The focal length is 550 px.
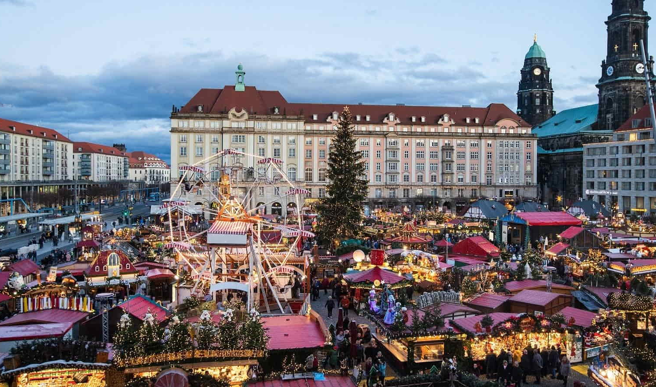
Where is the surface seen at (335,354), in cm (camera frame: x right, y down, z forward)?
(21, 419, 1455)

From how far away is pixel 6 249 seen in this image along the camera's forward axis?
4144 centimetres

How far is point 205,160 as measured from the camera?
30.9m

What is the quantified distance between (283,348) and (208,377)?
11.0 ft

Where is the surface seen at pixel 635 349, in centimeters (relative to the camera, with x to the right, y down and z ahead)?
(796, 402, 1402)

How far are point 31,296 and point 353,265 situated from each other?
52.5ft

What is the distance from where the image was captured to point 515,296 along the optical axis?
20.0 meters

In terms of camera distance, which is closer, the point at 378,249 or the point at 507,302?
the point at 507,302

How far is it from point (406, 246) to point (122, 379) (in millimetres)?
24946

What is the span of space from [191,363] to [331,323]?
35.6 feet

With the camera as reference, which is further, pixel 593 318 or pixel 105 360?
pixel 593 318

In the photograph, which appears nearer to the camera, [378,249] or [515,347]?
[515,347]

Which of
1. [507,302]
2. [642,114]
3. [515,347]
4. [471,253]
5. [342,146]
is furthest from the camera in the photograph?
[642,114]

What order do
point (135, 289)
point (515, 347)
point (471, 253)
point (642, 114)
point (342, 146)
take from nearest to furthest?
point (515, 347), point (135, 289), point (471, 253), point (342, 146), point (642, 114)

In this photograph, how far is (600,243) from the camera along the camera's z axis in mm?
34262

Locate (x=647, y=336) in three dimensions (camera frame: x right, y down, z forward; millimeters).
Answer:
(10292, 4600, 17413)

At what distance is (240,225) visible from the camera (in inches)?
935

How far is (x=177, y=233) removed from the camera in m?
39.9

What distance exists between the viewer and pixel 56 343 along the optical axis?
42.6 feet

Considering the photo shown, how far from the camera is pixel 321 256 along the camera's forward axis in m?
36.2

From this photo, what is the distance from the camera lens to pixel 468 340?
16030 mm

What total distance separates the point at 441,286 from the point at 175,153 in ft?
199

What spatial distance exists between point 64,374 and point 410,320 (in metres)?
10.3
